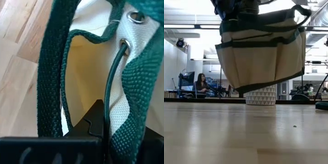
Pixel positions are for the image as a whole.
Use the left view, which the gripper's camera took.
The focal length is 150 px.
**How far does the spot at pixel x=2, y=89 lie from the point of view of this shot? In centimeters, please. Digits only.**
24.9

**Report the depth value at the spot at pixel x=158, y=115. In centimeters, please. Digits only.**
20.6

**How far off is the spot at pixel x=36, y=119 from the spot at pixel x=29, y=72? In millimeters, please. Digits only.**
82

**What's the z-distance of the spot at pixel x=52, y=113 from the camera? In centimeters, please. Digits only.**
8.6

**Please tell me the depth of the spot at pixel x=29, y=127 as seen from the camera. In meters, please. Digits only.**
0.248

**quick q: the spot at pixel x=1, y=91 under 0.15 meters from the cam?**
no

